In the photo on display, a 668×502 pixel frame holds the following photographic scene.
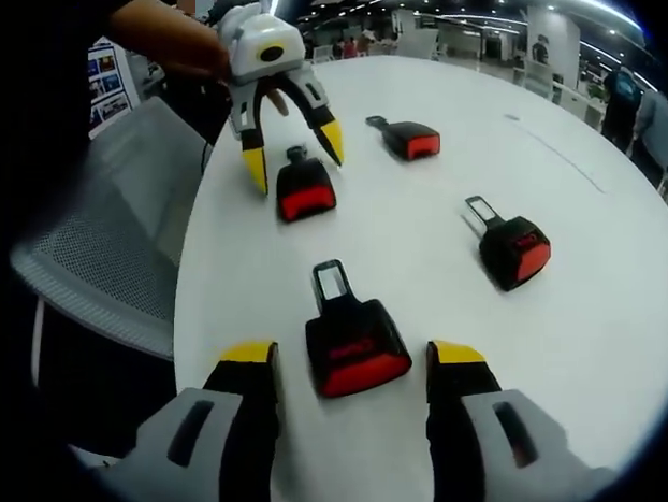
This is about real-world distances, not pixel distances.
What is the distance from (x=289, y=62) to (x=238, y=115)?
0.249 feet

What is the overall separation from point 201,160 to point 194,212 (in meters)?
0.235

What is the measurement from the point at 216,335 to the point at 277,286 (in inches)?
2.43

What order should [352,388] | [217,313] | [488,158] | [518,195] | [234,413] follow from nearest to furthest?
[234,413] → [352,388] → [217,313] → [518,195] → [488,158]

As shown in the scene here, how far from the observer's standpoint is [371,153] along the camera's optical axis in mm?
263

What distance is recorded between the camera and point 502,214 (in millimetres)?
169

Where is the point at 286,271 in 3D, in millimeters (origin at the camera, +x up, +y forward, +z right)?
(-16, 171, -37)

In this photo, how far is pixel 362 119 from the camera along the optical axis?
0.347 m

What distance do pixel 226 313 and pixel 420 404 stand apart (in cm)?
14.6

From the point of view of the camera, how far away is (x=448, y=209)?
0.184 meters

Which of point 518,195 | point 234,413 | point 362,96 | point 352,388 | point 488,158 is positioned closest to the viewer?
point 234,413

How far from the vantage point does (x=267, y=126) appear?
0.410 m

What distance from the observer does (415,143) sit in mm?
222

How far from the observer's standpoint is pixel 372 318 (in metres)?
0.111

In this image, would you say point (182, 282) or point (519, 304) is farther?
point (182, 282)

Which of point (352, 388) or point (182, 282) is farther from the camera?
point (182, 282)

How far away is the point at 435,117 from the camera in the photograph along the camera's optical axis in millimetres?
323

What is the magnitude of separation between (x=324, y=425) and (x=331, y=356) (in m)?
0.046

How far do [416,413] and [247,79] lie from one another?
0.992ft

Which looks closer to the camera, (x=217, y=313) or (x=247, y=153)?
(x=217, y=313)

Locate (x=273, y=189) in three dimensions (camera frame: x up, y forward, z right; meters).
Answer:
(0.069, 0.246, -0.069)

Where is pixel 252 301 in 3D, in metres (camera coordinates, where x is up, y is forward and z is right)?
(-0.037, 0.158, -0.060)

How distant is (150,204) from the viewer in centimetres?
30.9
